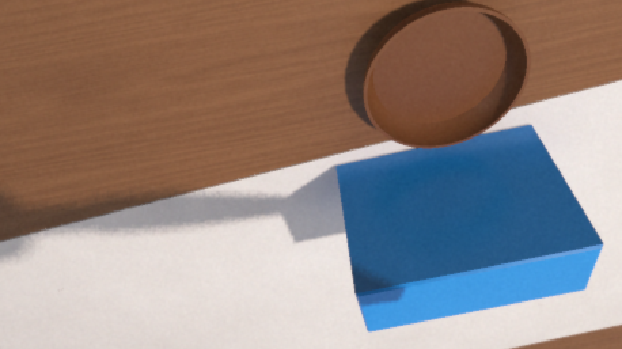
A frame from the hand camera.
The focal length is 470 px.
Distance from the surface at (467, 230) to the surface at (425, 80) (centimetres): 4.9
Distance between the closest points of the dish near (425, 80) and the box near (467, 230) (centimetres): 0.7
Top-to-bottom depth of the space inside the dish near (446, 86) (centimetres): 0.8
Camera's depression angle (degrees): 44
